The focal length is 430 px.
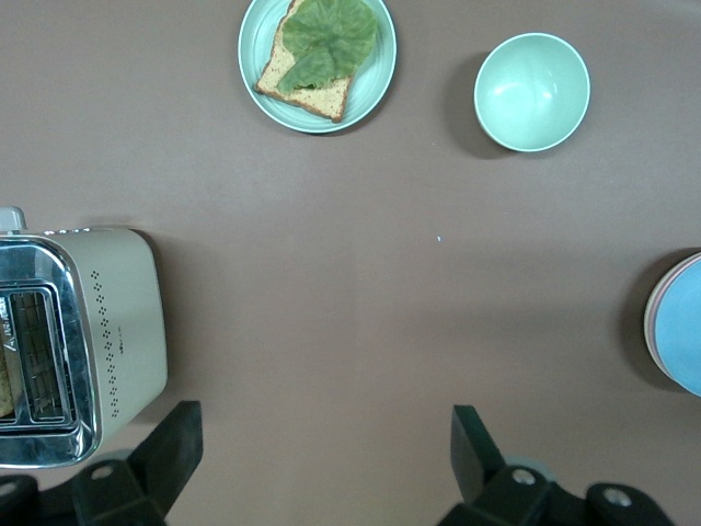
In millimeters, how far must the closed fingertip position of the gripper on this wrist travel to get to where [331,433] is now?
492

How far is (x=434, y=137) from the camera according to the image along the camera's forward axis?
1.831 ft

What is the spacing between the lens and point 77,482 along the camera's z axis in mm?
101

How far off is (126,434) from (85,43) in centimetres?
55.3

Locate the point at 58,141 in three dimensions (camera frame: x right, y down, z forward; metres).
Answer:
(-0.404, -0.172, 0.575)

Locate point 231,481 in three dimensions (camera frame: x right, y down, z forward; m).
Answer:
(-0.185, 0.324, 0.638)

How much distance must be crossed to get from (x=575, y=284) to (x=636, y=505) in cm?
54.4

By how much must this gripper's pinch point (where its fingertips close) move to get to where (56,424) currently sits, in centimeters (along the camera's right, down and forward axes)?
(-30.9, 10.6, 28.8)

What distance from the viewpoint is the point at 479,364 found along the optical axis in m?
0.60

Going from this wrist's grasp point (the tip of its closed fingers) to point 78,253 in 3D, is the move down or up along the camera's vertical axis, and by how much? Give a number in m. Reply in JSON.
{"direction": "up", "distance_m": 0.077}

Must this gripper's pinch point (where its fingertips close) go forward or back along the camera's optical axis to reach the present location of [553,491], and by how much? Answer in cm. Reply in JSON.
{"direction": "back", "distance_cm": 6.2}

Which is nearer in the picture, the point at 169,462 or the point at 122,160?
the point at 169,462

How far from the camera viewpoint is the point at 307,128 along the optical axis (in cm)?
54.6

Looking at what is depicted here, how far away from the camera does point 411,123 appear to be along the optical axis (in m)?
0.56

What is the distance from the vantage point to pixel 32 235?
424mm

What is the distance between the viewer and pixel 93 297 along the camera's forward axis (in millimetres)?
444

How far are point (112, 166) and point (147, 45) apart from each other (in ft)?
0.54

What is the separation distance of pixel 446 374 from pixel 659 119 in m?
0.44

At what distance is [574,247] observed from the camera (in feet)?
1.88

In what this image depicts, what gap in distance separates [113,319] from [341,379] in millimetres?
304

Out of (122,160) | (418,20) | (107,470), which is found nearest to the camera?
(107,470)

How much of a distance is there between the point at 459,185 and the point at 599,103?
0.21 meters

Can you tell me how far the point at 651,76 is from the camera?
539 millimetres

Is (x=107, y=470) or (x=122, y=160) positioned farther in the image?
(x=122, y=160)

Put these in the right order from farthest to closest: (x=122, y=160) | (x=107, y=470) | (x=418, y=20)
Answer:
1. (x=122, y=160)
2. (x=418, y=20)
3. (x=107, y=470)

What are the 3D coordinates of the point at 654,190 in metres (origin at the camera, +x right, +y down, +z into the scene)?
(0.398, -0.103, 0.558)

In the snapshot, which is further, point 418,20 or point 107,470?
point 418,20
